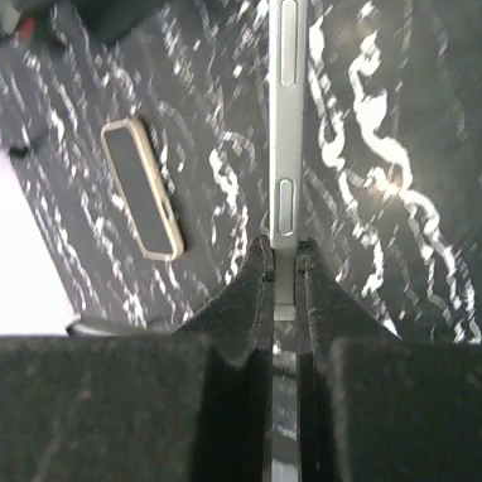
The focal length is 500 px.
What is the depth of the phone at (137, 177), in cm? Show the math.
True size ≈ 15.5 cm
Edges: (119, 121), (165, 260)
Size in the image = √((165 - 119)² + (260 - 121)²) = 146 px
Depth = focal length × true size / size in the image = 500 × 15.5 / 146 = 53.1 cm
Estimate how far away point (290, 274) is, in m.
0.118
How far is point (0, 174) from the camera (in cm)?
82.6
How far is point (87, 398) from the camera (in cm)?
3.2
